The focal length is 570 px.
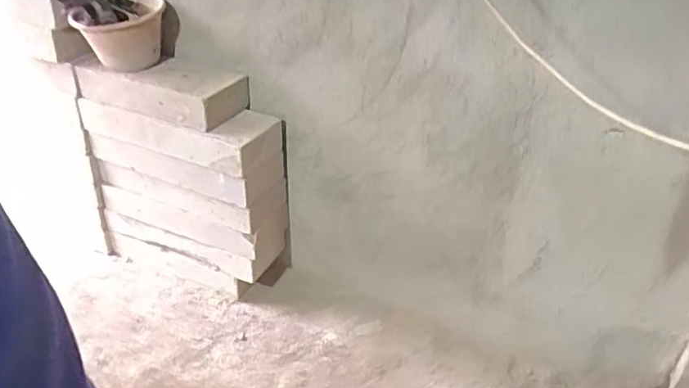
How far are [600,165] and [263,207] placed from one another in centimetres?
94.1

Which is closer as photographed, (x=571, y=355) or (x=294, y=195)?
(x=571, y=355)

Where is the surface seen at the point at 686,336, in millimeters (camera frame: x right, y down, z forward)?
(822, 343, 1380)

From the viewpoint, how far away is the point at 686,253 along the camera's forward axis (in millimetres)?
1372

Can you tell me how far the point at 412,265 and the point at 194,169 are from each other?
71.4cm

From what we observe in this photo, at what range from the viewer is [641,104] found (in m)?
1.331

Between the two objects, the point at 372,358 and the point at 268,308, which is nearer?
the point at 372,358

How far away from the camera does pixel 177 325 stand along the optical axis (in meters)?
1.811

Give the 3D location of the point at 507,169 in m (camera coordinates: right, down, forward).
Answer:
(0.429, -0.066, 1.510)

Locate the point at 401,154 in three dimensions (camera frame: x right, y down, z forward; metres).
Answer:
(0.148, -0.103, 1.495)

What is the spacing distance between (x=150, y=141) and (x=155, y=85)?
0.186m

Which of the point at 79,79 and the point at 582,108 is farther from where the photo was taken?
the point at 79,79

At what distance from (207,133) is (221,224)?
0.311 meters

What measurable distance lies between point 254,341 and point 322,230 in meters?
0.412

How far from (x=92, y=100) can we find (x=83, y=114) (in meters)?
0.092

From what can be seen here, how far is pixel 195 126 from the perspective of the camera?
1565mm

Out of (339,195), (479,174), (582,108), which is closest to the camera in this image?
(582,108)

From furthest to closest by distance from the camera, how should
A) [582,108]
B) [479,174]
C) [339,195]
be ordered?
[339,195], [479,174], [582,108]

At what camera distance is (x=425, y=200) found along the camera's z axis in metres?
1.618

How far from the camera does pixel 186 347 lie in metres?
1.752

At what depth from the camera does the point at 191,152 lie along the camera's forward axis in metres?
1.608

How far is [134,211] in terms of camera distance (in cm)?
186.7

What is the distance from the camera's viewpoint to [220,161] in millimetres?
1560
